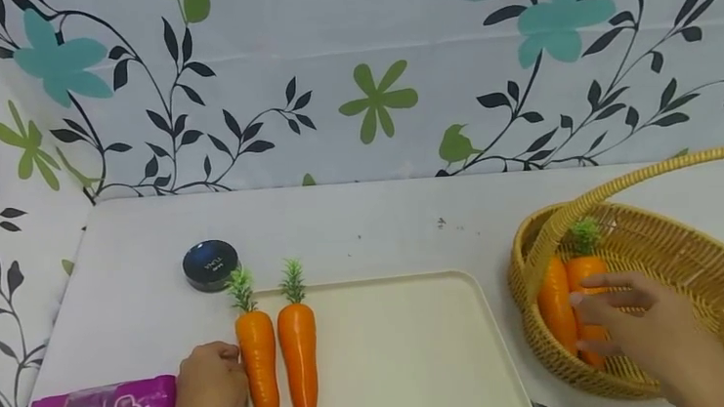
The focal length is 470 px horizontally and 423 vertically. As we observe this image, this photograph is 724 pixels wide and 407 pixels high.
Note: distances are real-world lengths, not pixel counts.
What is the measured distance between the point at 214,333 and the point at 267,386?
0.380 feet

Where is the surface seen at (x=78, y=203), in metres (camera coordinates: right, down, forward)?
(-0.422, -0.001, 0.651)

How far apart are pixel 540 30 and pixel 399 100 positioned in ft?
0.585

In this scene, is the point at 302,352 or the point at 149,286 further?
the point at 149,286

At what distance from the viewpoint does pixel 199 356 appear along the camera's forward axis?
1.489 feet

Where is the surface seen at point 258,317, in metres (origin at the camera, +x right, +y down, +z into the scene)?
(-0.120, 0.147, 0.531)

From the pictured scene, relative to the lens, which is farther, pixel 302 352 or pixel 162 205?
pixel 162 205

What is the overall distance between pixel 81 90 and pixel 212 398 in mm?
426

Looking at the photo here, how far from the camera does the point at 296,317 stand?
539 mm

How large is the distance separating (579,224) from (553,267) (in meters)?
0.070

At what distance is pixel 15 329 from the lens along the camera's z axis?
0.485 meters

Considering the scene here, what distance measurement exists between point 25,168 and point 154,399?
33.9cm

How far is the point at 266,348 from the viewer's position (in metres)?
0.515

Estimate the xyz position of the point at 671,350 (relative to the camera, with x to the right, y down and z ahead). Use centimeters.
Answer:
(22.8, 12.3, 38.7)

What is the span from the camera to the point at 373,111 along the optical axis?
63.2 cm

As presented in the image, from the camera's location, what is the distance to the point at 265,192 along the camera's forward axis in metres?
0.721

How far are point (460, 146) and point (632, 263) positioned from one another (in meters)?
0.274

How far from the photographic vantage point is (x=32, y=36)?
468 millimetres

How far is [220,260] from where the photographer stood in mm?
591

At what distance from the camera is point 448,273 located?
624 mm
